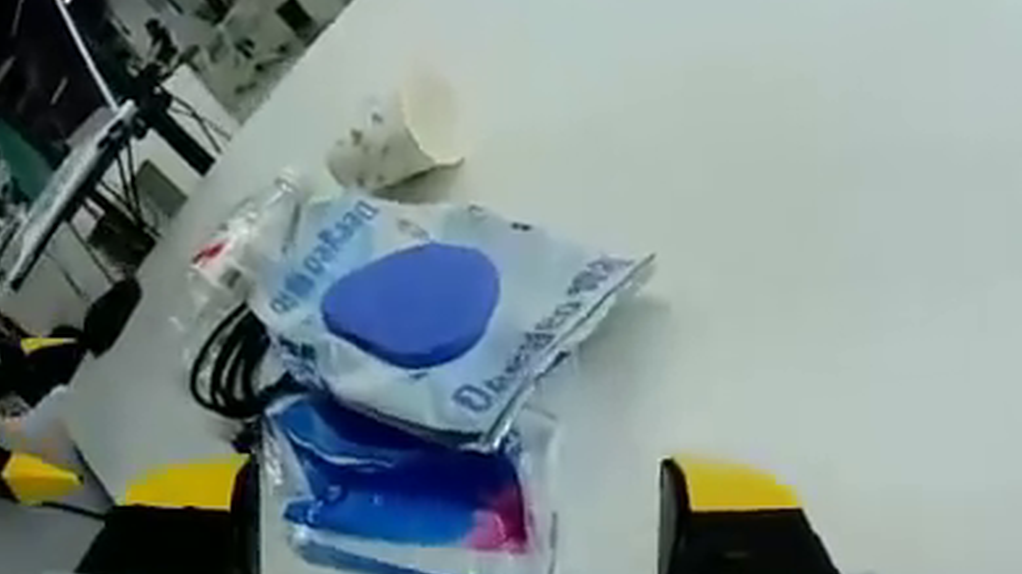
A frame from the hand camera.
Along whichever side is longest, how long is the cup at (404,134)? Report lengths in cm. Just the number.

9.1

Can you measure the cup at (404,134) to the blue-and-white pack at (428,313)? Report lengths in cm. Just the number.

13.3

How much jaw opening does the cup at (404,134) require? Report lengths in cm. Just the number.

5.3

